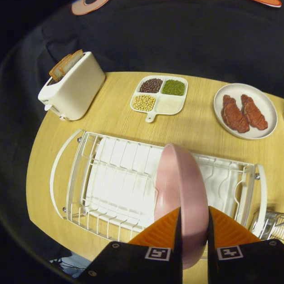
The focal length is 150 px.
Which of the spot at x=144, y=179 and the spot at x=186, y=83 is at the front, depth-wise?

The spot at x=144, y=179.

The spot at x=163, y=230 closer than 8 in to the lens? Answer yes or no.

Yes.

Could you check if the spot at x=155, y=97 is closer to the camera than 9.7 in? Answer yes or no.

No.

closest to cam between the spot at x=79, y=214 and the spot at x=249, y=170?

The spot at x=249, y=170.

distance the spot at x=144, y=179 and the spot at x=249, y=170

Roughly 9.4 in.

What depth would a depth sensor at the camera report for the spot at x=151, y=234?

Roughly 3.6 in.

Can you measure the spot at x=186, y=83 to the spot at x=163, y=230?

Roughly 16.9 in.

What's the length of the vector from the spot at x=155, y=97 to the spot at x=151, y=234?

Roughly 15.2 in.

